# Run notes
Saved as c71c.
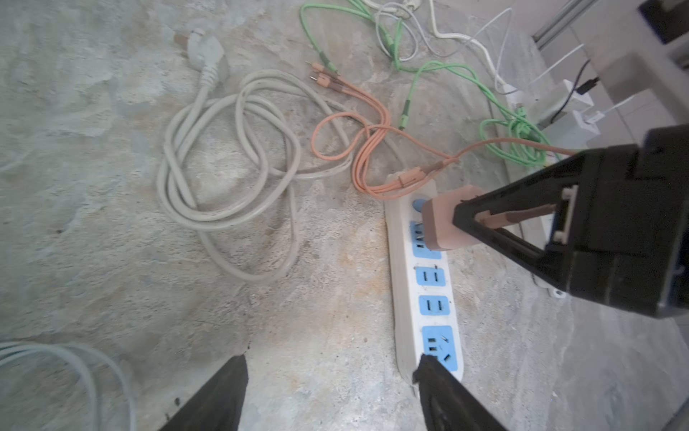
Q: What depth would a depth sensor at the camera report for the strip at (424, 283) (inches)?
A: 8.4 inches
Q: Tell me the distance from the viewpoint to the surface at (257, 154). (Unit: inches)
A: 8.7 inches
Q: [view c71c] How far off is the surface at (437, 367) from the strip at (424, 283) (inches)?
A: 5.4 inches
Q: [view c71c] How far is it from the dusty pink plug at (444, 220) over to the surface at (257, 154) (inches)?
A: 6.8 inches
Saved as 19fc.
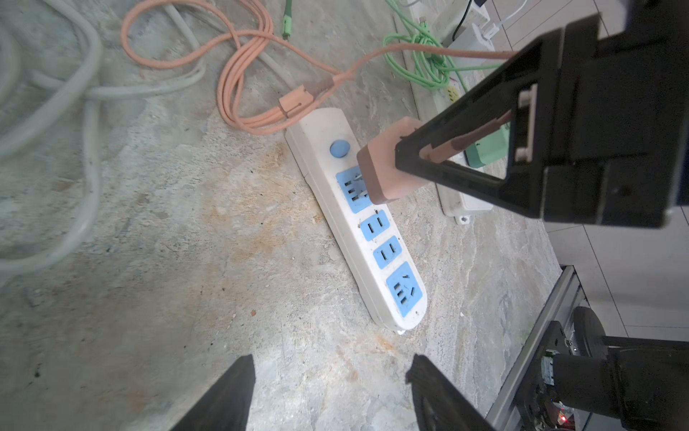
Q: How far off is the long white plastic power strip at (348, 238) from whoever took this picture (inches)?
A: 7.8 inches
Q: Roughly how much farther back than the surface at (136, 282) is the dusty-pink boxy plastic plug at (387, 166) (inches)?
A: 1.7 inches
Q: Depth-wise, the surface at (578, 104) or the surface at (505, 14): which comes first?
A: the surface at (578, 104)
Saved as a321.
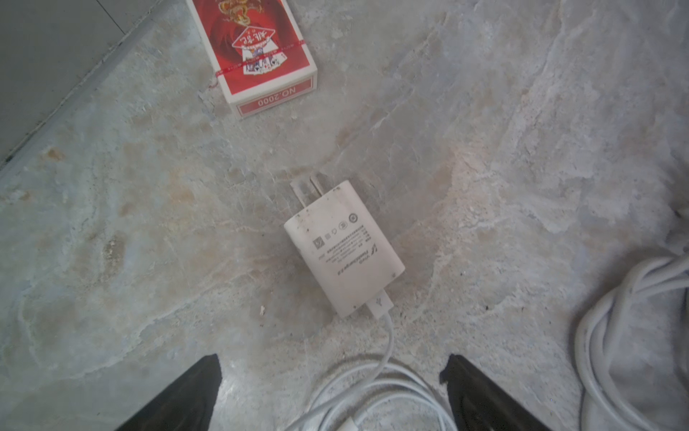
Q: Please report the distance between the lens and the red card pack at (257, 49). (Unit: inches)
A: 5.9 inches
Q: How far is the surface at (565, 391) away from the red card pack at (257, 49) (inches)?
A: 11.1 inches
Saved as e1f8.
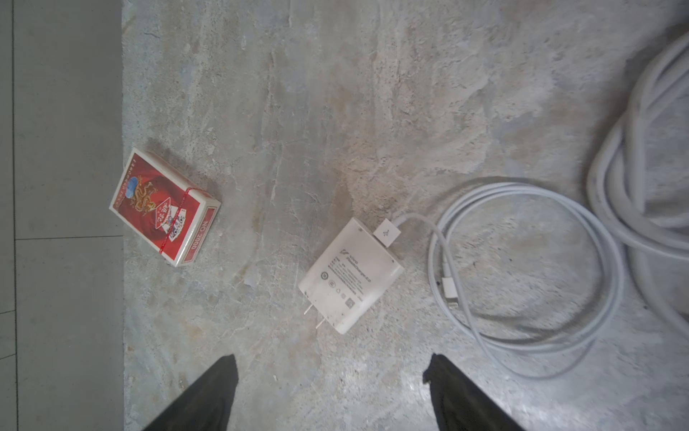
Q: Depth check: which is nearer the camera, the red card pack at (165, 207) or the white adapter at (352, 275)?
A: the white adapter
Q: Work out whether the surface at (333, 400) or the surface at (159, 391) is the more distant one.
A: the surface at (159, 391)
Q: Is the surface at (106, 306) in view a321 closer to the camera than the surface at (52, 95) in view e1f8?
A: yes
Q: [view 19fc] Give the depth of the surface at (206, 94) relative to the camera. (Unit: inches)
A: 7.0 inches
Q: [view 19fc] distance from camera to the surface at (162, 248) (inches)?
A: 5.6 inches
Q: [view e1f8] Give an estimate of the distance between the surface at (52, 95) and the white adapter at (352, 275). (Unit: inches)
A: 12.7 inches
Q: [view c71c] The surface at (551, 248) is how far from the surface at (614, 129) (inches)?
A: 25.2 inches
